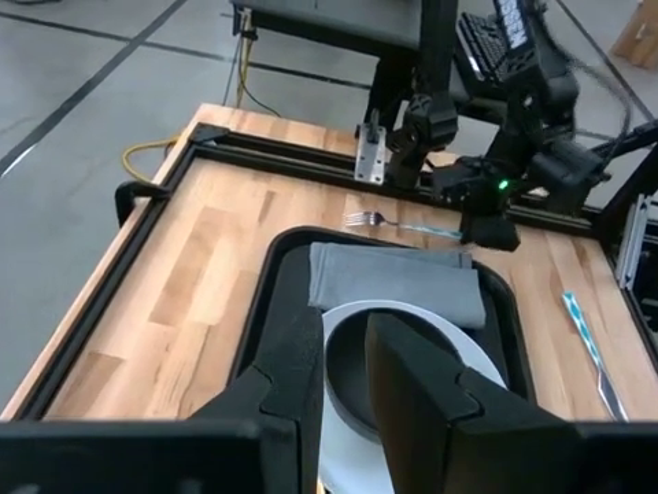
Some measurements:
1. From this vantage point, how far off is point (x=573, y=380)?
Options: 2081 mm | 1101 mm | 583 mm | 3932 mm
583 mm
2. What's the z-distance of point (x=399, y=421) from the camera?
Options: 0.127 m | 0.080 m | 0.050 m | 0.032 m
0.080 m
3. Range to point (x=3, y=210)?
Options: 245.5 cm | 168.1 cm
168.1 cm
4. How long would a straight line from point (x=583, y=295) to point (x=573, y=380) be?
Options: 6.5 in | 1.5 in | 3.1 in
6.5 in
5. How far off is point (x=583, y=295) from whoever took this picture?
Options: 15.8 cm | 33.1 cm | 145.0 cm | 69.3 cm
69.3 cm
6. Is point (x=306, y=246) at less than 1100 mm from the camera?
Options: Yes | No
Yes
